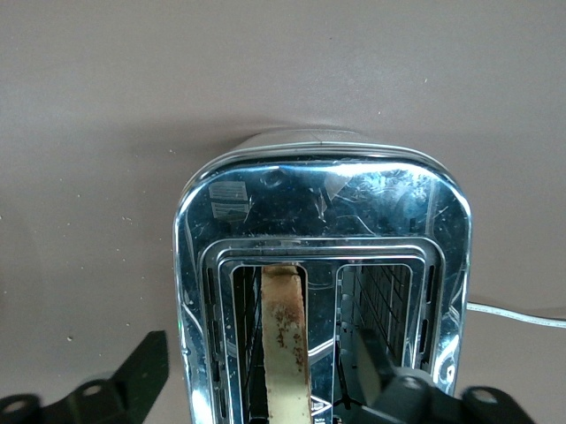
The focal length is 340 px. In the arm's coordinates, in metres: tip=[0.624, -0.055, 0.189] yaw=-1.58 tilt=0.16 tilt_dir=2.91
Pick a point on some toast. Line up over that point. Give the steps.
Toast: at (285, 340)
Spot straight below the gripper: (262, 337)
Error right in the image ≈ 0.012 m
Error up in the image ≈ 0.004 m
Image right, in the arm's axes = (cos(yaw), sin(yaw)) = (cos(-1.58), sin(-1.58)) = (-0.009, -1.000)
Image up, in the arm's axes = (-sin(yaw), cos(yaw)) = (1.000, -0.009)
Move = error right * image right + error up * image up = 0.012 * (-0.009, -1.000) + 0.004 * (1.000, -0.009) = (0.004, -0.012) m
Target = tip + move = (0.624, -0.055) + (0.004, -0.012) = (0.628, -0.067) m
Length of the move = sqrt(0.004^2 + (-0.012)^2) = 0.013 m
Lined up before moving (within 0.02 m)? 0.013 < 0.02, so yes
